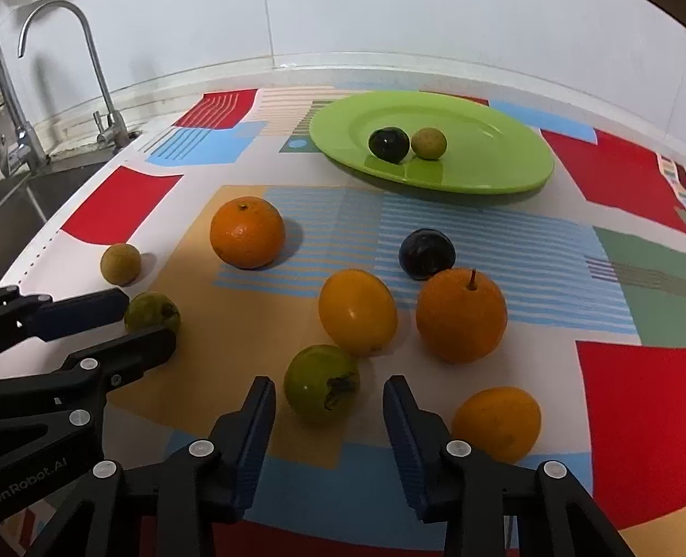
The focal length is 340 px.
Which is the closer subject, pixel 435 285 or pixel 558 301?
pixel 435 285

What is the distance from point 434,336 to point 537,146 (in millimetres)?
240

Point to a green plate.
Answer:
(488, 165)

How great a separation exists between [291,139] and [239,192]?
0.094 m

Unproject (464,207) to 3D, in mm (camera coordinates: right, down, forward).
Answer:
(83, -49, 217)

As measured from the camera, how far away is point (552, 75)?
0.308 meters

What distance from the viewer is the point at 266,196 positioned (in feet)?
0.757

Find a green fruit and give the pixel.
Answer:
(151, 312)

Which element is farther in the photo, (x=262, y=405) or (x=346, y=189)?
(x=346, y=189)

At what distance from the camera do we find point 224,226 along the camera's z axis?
0.538 ft

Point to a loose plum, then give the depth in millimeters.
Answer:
[425,253], 159 millimeters

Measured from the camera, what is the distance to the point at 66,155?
1.370 feet

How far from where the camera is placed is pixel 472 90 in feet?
1.125

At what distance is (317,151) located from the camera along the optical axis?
27.6 cm

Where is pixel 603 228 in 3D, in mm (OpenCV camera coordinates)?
(207, -42, 206)

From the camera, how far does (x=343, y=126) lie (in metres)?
0.284

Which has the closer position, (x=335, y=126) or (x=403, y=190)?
(x=403, y=190)

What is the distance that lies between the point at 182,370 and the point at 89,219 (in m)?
0.186

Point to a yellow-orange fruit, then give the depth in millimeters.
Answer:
(358, 311), 130 millimeters

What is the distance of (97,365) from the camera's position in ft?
0.295

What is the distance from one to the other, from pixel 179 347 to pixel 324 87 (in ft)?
1.149
